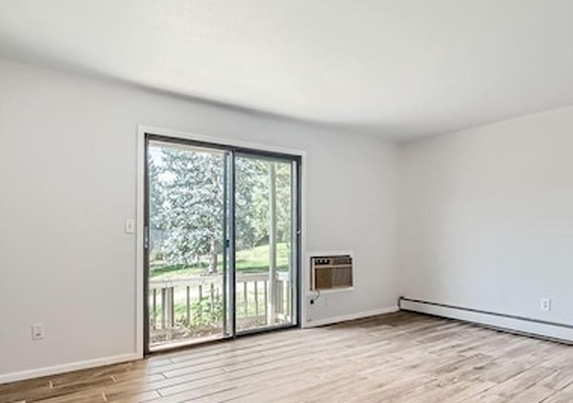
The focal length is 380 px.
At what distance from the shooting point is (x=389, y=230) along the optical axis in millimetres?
5325

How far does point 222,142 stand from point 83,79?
1.27 meters

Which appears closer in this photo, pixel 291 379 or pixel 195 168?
pixel 291 379

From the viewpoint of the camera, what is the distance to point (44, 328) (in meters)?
2.78

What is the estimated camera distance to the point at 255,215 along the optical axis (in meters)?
4.16

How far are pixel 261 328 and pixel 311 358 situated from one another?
993mm

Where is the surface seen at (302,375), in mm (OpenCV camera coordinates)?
(124, 1367, 2800)

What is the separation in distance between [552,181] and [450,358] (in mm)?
2209

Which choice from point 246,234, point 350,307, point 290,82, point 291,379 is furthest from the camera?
point 350,307

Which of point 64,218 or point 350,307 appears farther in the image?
point 350,307

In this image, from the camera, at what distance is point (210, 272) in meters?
3.77

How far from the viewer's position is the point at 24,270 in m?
2.76

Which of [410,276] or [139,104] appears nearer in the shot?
[139,104]

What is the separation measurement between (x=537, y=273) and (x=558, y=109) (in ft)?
5.58

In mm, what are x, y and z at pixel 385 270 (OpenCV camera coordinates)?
(1377, 992, 5193)

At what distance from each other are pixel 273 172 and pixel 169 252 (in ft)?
4.99

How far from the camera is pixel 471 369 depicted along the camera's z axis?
115 inches

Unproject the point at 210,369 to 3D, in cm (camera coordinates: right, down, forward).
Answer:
(-62, 137, 292)

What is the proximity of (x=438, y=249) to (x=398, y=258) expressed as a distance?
0.59 metres

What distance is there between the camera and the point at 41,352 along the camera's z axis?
2.74 m

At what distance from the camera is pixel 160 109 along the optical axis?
11.7 ft

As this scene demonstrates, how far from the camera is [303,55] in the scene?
2.87m

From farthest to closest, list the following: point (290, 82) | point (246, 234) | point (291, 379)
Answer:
point (246, 234), point (290, 82), point (291, 379)
